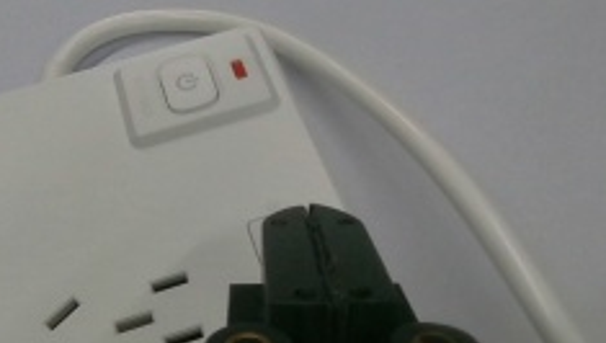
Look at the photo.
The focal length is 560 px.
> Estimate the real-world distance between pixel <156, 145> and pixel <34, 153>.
roughly 3.1 cm
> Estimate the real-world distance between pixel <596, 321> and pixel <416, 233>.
roughly 4.7 cm
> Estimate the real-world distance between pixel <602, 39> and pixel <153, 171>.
roughly 15.1 cm
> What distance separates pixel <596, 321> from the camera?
roughly 14.0 cm
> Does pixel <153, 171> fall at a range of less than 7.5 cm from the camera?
no
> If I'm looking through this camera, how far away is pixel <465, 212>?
roughly 13.0 cm
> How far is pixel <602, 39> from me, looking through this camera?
roughly 19.5 cm
